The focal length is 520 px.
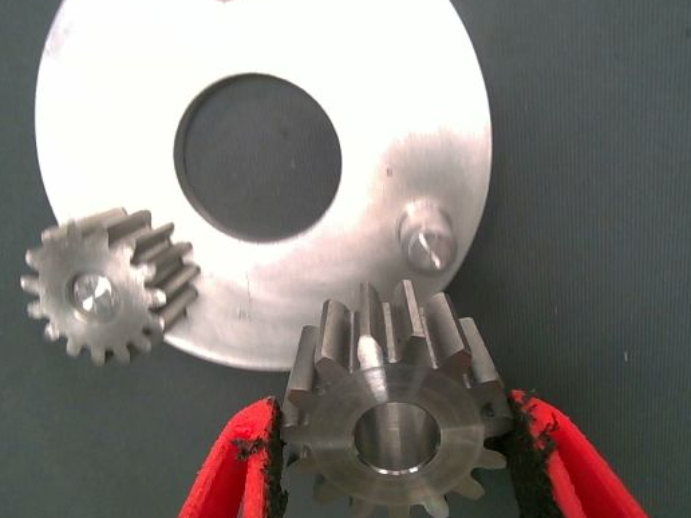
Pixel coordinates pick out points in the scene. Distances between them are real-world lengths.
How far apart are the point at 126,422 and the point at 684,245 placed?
0.199 m

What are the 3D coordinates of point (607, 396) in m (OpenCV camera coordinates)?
(0.090, 0.047, 0.172)

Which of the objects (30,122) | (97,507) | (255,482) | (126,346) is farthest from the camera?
(97,507)

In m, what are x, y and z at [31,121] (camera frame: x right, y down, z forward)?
(-0.097, -0.042, 0.161)

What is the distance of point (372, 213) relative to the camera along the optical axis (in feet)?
0.504

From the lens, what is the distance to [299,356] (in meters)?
0.094

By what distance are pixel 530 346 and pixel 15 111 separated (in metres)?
0.179

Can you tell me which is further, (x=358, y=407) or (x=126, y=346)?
(x=126, y=346)

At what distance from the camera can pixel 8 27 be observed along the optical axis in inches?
6.06

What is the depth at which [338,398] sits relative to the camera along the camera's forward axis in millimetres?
84

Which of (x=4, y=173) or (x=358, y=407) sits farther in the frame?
(x=4, y=173)

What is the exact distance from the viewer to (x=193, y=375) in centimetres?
18.1

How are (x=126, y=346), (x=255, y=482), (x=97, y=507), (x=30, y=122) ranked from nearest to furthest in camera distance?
(x=255, y=482) < (x=126, y=346) < (x=30, y=122) < (x=97, y=507)

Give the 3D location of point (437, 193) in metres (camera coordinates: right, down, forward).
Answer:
(0.026, -0.019, 0.150)

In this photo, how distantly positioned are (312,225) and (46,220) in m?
0.089

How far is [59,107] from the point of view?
15.1cm

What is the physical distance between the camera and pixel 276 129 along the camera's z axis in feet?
0.507

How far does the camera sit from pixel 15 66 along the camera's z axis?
0.515 ft

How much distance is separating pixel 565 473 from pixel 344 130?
106 mm

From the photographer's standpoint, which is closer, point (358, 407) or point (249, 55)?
point (358, 407)

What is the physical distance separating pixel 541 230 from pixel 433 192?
0.037 metres

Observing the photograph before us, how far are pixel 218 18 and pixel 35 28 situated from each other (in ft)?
0.189

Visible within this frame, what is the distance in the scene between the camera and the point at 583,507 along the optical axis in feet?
0.229
